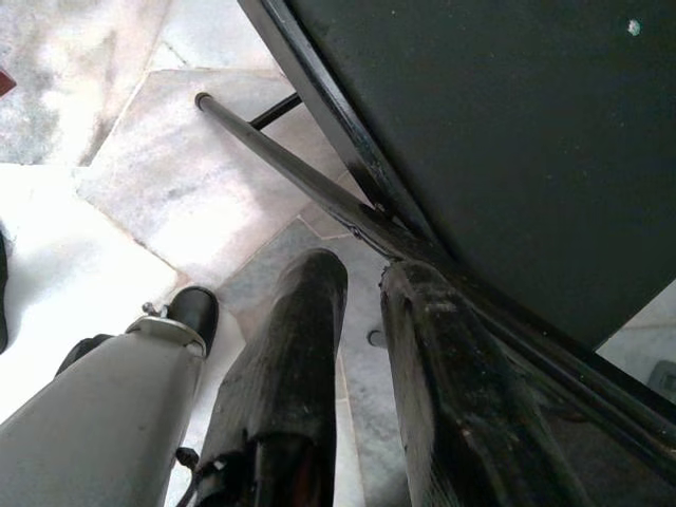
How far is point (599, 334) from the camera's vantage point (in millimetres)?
297

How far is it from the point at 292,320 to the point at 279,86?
625 millimetres

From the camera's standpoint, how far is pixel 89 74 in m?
0.590

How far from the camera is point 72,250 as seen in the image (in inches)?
23.93

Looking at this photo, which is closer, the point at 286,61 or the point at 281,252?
the point at 286,61

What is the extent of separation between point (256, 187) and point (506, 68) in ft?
1.447

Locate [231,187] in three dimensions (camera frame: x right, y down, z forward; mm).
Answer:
(-152, -91, 636)

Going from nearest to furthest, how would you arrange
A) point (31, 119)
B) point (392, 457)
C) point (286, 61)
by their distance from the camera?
point (286, 61)
point (31, 119)
point (392, 457)

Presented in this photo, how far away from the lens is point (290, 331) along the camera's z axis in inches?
2.54

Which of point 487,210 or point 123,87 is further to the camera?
point 123,87

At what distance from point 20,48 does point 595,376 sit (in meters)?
0.734

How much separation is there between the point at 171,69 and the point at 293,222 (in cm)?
27.9

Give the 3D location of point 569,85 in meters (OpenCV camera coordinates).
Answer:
(0.154, -0.107, 0.275)

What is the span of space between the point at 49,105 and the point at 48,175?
0.096 metres

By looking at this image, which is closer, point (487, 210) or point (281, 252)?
point (487, 210)

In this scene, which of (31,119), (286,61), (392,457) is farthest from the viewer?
(392,457)

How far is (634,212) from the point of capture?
0.294 meters

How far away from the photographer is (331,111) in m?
0.249

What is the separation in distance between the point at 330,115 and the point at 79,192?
0.494 metres

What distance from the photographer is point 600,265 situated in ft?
0.957

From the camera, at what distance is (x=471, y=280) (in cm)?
22.1

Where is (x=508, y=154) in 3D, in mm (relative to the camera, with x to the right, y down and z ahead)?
(111, -59, 268)

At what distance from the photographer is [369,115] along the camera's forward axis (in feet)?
0.806
